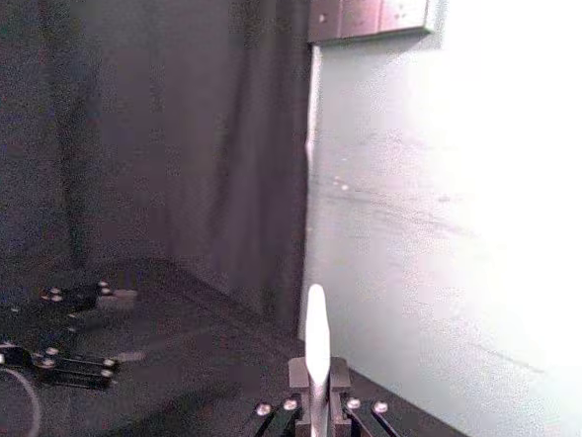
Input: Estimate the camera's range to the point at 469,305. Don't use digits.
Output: Sixty-nine centimetres
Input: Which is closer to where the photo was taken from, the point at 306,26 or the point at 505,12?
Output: The point at 505,12
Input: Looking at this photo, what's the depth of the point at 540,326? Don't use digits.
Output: Sixty-one centimetres
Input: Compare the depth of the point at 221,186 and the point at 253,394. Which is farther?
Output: The point at 221,186
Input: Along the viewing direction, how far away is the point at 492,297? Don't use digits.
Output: Sixty-six centimetres
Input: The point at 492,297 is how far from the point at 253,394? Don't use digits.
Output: Forty-five centimetres
